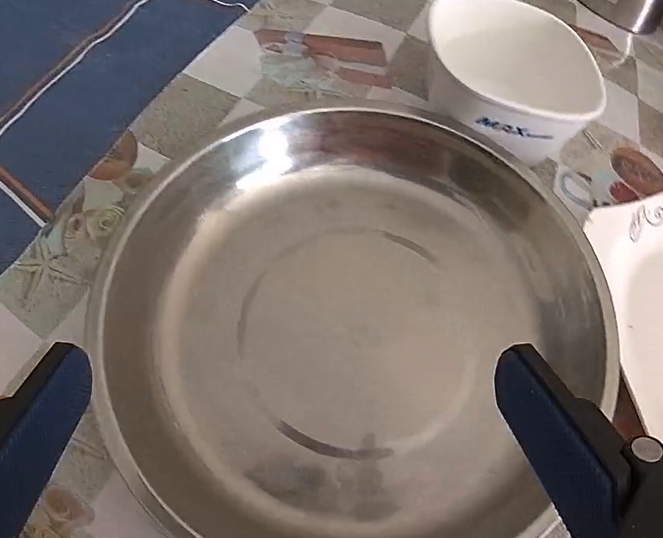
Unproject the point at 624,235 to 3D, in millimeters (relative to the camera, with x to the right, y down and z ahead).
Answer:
(169, -14, 237)

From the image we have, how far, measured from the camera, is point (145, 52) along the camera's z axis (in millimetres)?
291

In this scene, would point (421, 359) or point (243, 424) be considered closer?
point (243, 424)

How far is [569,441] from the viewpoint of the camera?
7.9 centimetres

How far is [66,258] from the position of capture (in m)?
0.220

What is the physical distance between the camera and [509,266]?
0.243 m

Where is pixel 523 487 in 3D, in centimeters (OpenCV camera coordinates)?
(8.4, 9.7, 18.2)

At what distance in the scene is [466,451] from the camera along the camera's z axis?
200mm

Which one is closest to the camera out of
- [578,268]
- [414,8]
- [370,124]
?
[578,268]

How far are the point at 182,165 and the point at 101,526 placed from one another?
17.0cm

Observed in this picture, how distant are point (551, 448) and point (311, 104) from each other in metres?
0.202

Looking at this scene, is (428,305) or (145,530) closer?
(145,530)

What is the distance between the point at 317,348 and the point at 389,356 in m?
0.033

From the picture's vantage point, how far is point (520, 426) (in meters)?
0.100

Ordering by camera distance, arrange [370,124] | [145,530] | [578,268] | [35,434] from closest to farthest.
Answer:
[35,434]
[145,530]
[578,268]
[370,124]

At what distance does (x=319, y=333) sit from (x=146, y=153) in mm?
142

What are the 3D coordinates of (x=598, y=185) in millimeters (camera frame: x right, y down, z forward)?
(178, -49, 277)

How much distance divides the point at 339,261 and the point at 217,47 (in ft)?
0.592

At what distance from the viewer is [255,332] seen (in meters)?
0.215

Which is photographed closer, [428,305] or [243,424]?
[243,424]

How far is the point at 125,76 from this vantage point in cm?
28.0

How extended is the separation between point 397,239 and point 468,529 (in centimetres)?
14.5

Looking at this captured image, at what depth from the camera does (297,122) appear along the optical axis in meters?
0.236
